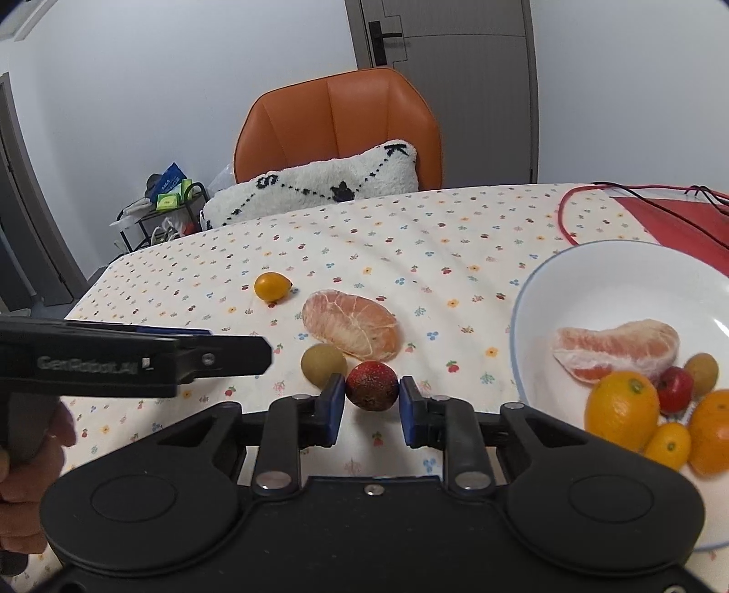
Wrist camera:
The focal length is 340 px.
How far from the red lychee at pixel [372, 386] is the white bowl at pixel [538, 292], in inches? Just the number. 4.3
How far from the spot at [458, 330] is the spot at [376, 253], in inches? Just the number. 4.5
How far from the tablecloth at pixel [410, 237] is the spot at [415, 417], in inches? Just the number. 9.0
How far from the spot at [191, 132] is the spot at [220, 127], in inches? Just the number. 7.5
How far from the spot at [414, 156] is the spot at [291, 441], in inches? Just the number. 28.2
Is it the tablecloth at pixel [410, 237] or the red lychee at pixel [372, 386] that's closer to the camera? red lychee
